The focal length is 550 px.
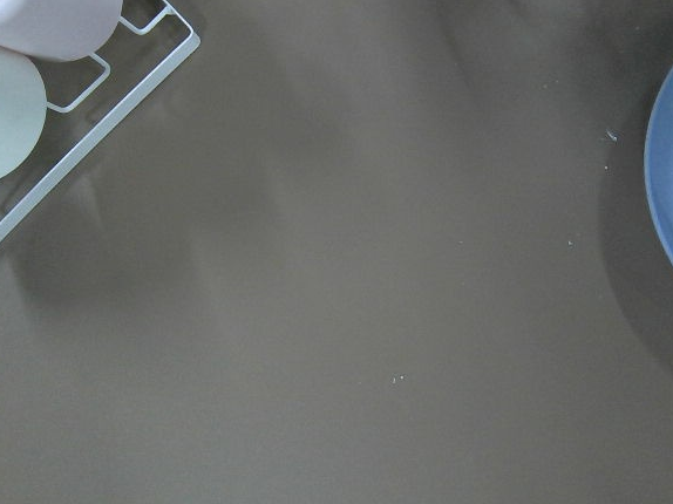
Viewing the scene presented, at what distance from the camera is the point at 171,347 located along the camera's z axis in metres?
0.357

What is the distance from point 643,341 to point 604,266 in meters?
0.050

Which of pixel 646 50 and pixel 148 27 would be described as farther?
pixel 148 27

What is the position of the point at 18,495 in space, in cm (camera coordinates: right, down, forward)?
(-20.9, 15.9, 36.0)

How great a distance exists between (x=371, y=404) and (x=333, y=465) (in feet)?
0.146

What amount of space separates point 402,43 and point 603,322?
0.217 m

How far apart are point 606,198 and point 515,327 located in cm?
9.8

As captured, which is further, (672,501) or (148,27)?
(148,27)

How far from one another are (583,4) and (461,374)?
0.249 metres

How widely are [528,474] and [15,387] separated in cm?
33.4

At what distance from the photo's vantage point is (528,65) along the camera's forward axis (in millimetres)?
346

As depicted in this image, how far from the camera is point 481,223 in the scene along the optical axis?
342mm

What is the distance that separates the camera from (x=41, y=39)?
26.0cm

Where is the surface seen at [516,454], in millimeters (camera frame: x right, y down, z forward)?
(109, 123, 331)

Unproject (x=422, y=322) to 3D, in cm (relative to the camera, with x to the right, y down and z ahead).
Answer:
(5.4, 4.4, 34.2)

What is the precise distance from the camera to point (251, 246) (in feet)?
1.169

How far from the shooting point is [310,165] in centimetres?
35.6

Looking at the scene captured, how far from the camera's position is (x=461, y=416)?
0.336m

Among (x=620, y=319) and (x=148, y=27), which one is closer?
(x=620, y=319)

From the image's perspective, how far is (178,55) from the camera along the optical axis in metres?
0.363

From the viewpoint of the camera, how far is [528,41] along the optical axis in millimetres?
347
